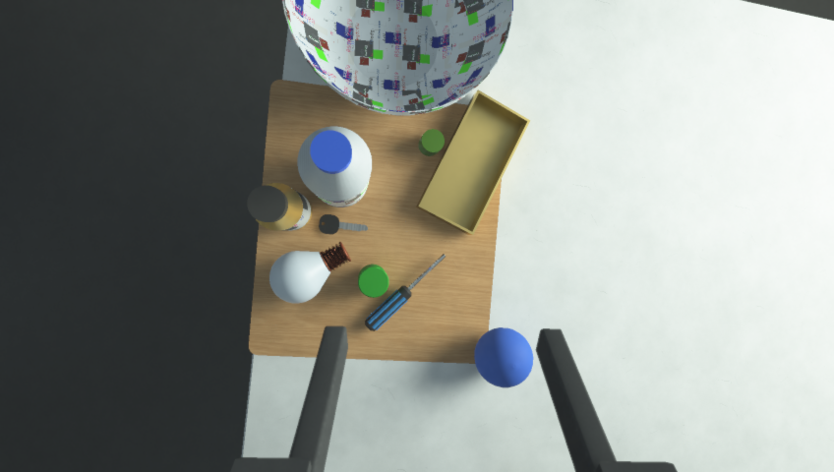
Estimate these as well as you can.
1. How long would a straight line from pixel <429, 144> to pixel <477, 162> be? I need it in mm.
Approximately 69 millimeters.
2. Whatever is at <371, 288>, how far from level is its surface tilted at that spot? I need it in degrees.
Approximately 0 degrees.
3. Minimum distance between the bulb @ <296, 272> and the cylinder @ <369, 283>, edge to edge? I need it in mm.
Approximately 16 millimeters.
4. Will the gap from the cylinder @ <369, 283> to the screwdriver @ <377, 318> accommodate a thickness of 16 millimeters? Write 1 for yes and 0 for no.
0
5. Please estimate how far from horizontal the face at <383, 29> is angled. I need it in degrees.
Approximately 0 degrees.
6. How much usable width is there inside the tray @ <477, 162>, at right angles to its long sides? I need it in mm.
Approximately 67 millimeters.
